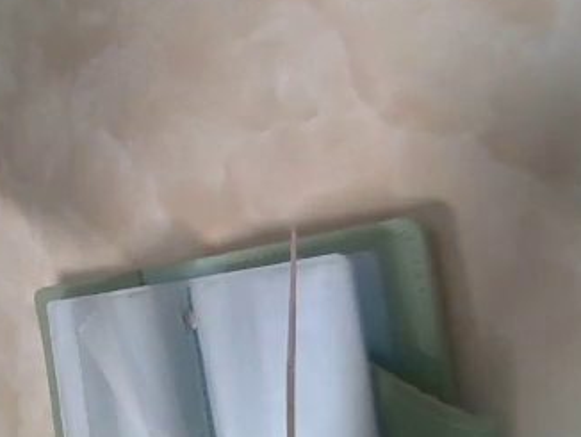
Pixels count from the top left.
Query: Estimate the camera's range to the spot at pixel (x=439, y=334). Give it in inches. A rough figure will do. Write numbers in words.
Result: Six inches.
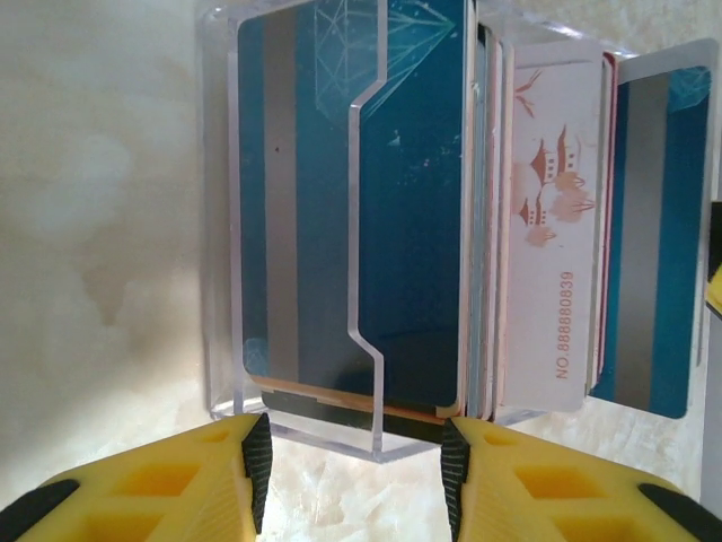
Query: Estimate the camera's range to the spot at pixel (x=627, y=105). Give it in inches. A rough figure will do. Write numbers in words.
Result: Four inches.
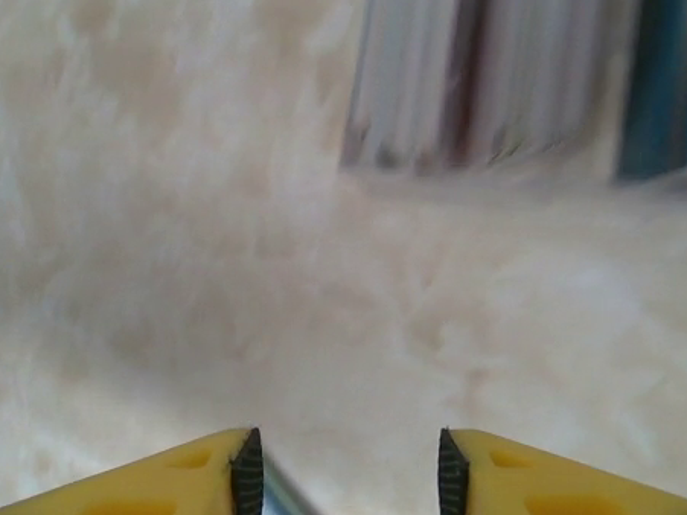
Query: Estimate the camera's range to the spot at pixel (x=195, y=3). Give it in inches. A rough figure will do. Write numbers in words.
Result: Eleven inches.
